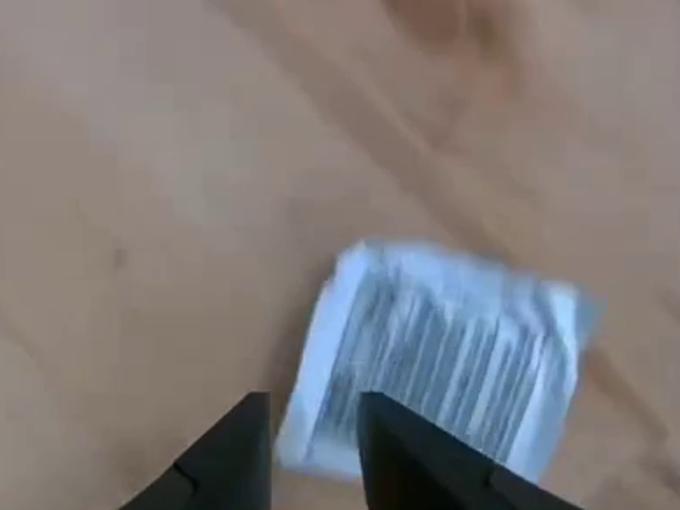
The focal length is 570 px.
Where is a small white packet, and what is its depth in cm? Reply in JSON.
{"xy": [446, 332], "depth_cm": 11.3}
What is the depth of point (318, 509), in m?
0.127
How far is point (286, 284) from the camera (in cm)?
12.1
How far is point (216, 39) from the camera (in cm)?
11.6
